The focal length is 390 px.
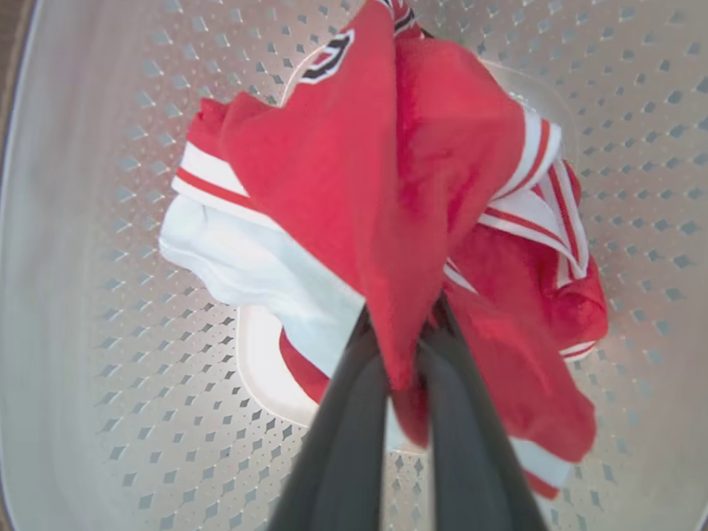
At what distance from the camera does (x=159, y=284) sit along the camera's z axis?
7.38 inches

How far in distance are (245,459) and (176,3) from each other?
0.215 m

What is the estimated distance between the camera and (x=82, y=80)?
0.128m

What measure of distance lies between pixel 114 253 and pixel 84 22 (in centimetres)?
8.1

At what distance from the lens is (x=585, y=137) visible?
203 millimetres

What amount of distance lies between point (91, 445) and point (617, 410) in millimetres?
219

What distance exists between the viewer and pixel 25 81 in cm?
11.3

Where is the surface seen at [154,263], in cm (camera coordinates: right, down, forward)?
(-8.8, -0.1, 18.1)

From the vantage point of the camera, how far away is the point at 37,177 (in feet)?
0.415

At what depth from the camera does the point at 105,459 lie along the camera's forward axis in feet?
0.549

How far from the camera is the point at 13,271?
128 mm

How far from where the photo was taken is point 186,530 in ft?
0.584

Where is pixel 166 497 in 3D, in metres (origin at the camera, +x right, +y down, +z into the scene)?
(-0.083, 0.104, 0.182)

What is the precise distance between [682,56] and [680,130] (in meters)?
0.029

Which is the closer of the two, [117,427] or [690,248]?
[690,248]

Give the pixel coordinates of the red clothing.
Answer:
(365, 181)

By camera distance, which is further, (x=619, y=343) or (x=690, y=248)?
(x=619, y=343)
